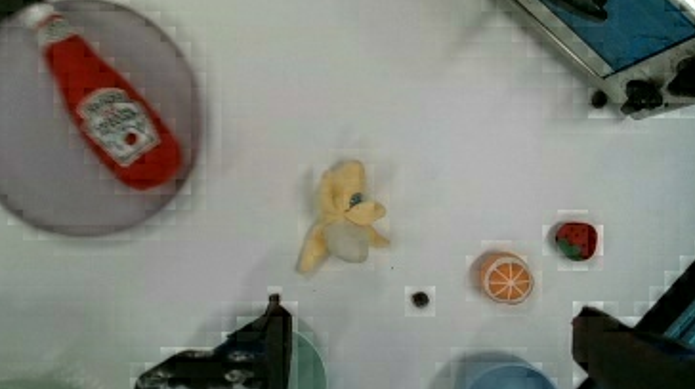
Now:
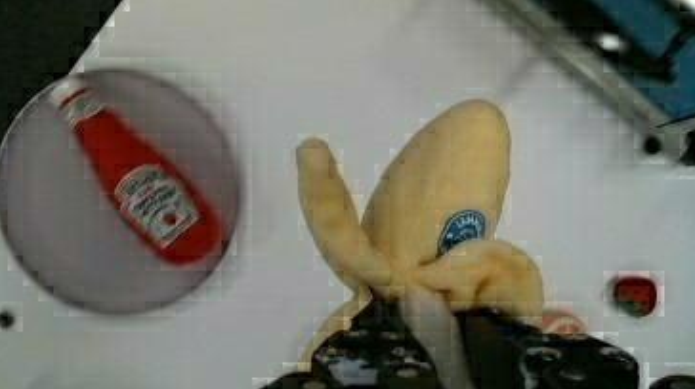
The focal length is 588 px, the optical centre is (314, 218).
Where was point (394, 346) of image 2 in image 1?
on the gripper
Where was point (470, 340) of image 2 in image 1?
moved
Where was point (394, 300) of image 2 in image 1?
moved
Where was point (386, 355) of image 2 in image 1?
on the gripper
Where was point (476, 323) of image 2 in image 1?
moved
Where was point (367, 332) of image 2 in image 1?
on the gripper
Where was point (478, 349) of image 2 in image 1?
moved
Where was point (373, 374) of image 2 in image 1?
on the gripper
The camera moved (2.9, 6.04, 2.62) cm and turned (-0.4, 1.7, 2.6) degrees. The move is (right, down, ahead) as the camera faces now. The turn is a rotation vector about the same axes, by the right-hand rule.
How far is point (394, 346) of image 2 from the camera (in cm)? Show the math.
Match in image 1: it moves with the camera, so can't triangulate
Depth by eye ~ 13.0 cm
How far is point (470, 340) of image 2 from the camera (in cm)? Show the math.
Match in image 1: it moved, so can't triangulate
Depth by eye ~ 14.9 cm
